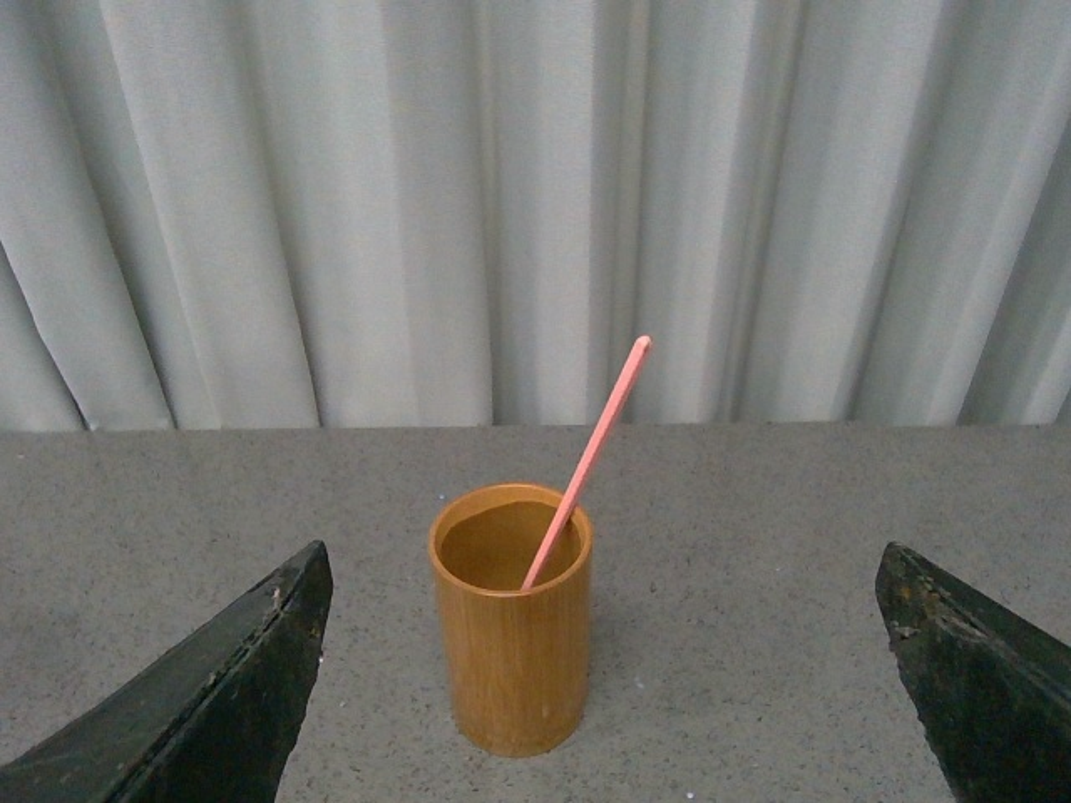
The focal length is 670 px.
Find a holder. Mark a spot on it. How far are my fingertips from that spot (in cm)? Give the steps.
Where the fingertips would meet: at (588, 559), depth: about 10.0 cm
Holder: at (514, 624), depth: about 30.8 cm
Forward = object depth - fingertip depth = 30.8 - 10.0 = 20.8 cm
Right of the fingertips: about -1.8 cm
Down from the fingertips: about 7.7 cm
Straight-line distance = sqrt(forward^2 + right^2 + down^2) = sqrt(20.8^2 + (-1.8)^2 + 7.7^2) = 22.3 cm
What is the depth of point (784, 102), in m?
0.556
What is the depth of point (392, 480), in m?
0.576
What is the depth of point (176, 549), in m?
0.504
